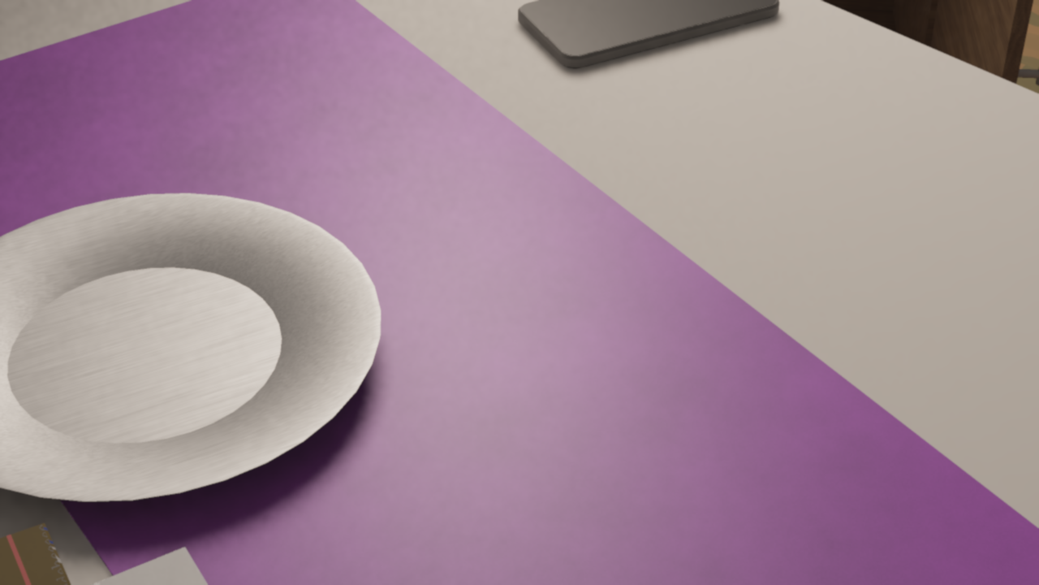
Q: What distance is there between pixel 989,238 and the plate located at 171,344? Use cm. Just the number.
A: 39.5
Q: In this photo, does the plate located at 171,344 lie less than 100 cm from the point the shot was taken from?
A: yes
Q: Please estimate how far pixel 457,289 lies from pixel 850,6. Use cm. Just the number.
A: 150.9
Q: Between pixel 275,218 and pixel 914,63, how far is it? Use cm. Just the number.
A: 38.0
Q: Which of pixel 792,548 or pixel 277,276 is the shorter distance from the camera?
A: pixel 792,548
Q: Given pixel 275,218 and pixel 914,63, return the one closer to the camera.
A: pixel 275,218
